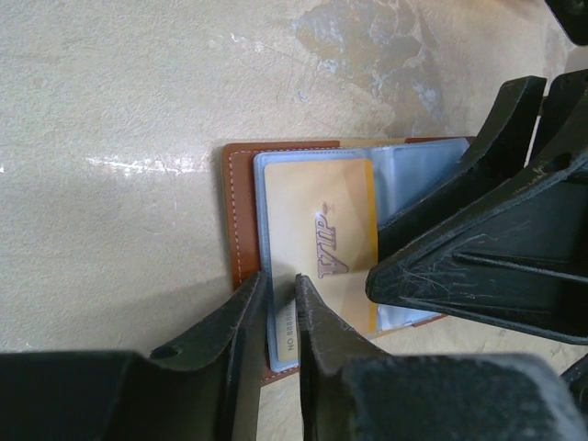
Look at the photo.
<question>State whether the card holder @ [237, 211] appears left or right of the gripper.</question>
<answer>I'm going with left.</answer>
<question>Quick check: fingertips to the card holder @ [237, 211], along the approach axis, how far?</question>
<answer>1.8 cm from the fingertips.</answer>
